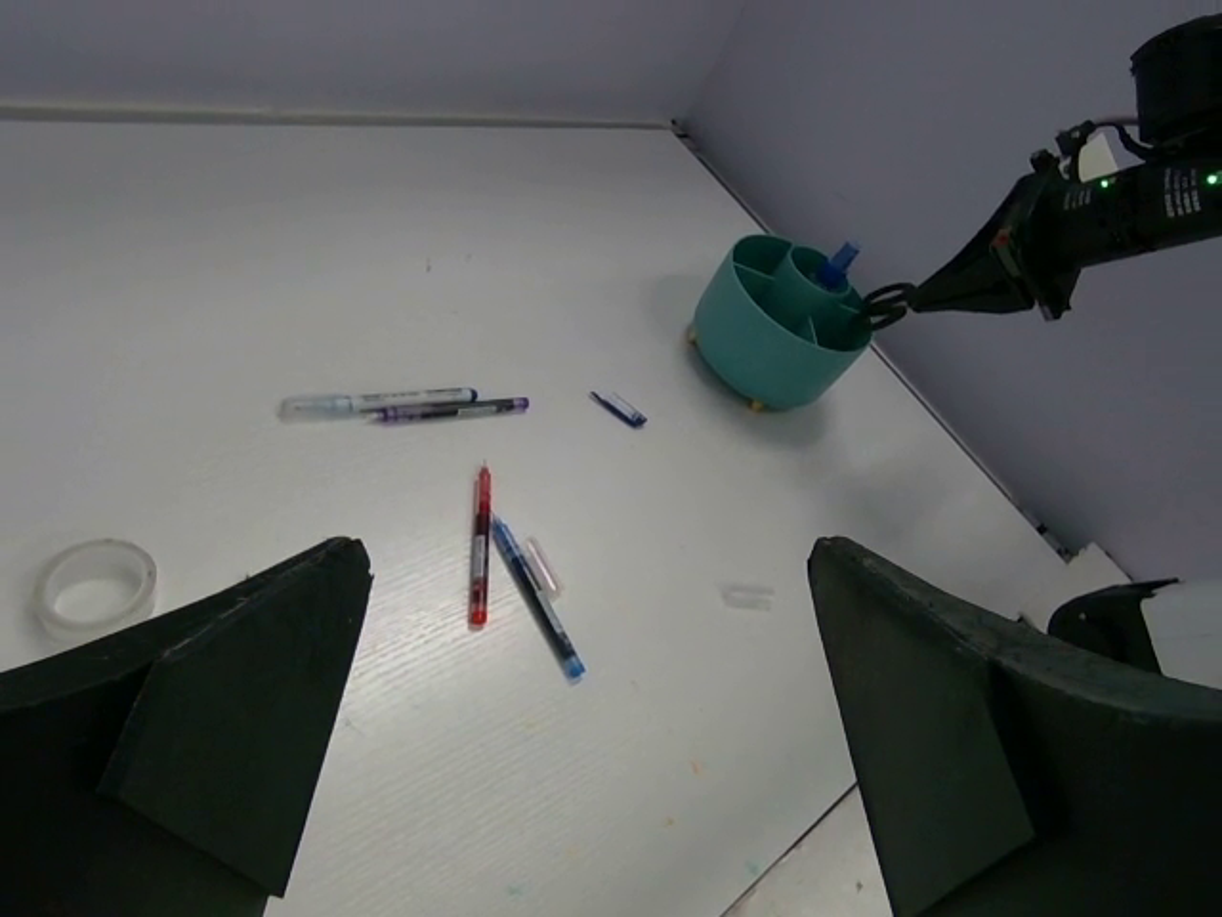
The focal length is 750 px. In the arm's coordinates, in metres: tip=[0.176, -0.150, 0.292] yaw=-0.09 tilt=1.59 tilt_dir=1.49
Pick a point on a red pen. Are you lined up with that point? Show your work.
Red pen: pixel (478, 619)
Where the gripper would land if lowered straight down: (371, 865)
Offset right in the picture ≈ 0.035 m
Offset up in the picture ≈ 0.135 m
Picture right, in the arm's axes = (cos(yaw), sin(yaw)) = (cos(-0.09), sin(-0.09)) = (0.996, -0.090)
Picture up, in the arm's axes = (-sin(yaw), cos(yaw)) = (0.090, 0.996)
Move = offset right * picture right + offset up * picture up = 0.035 * (0.996, -0.090) + 0.135 * (0.090, 0.996) = (0.047, 0.131) m
Goal = tip + move = (0.176, -0.150) + (0.047, 0.131) = (0.223, -0.019) m
Length of the move = sqrt(0.047^2 + 0.131^2) = 0.139 m
Lined up (within 0.02 m)? 0.139 >= 0.02, so no
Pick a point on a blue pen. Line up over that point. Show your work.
Blue pen: pixel (503, 535)
Where the gripper would land if lowered straight down: (371, 865)
Offset right in the picture ≈ 0.043 m
Offset up in the picture ≈ 0.198 m
Picture right, in the arm's axes = (cos(yaw), sin(yaw)) = (cos(-0.09), sin(-0.09)) = (0.996, -0.090)
Picture up, in the arm's axes = (-sin(yaw), cos(yaw)) = (0.090, 0.996)
Move = offset right * picture right + offset up * picture up = 0.043 * (0.996, -0.090) + 0.198 * (0.090, 0.996) = (0.061, 0.193) m
Goal = tip + move = (0.176, -0.150) + (0.061, 0.193) = (0.237, 0.043) m
Length of the move = sqrt(0.061^2 + 0.193^2) = 0.202 m
Lined up before moving (within 0.02 m)? 0.202 >= 0.02, so no
